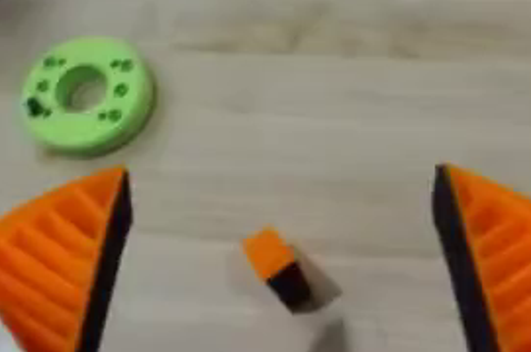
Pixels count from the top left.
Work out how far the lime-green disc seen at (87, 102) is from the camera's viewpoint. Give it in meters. 0.501 meters
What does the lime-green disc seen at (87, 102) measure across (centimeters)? 9.1 centimeters
